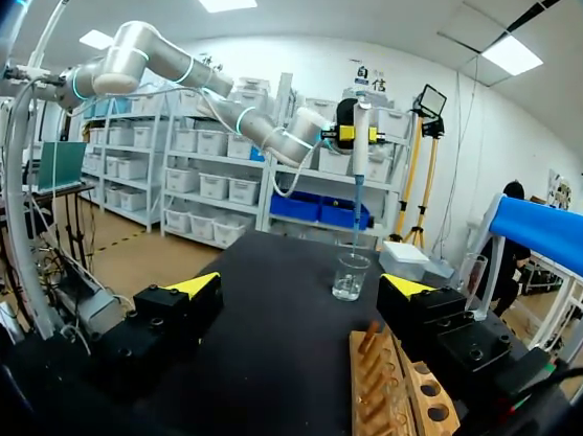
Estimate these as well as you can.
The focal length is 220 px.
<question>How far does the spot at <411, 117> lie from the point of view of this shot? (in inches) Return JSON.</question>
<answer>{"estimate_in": 61.2}</answer>
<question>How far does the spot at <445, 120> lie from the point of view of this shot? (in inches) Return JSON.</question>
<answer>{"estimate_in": 76.1}</answer>
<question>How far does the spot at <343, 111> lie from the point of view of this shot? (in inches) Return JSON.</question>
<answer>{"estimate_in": 16.6}</answer>
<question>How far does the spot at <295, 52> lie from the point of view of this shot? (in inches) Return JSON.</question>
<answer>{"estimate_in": 80.3}</answer>
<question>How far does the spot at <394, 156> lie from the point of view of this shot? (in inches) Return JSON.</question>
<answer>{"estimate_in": 75.9}</answer>
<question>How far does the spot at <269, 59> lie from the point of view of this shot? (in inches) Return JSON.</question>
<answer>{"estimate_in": 82.7}</answer>
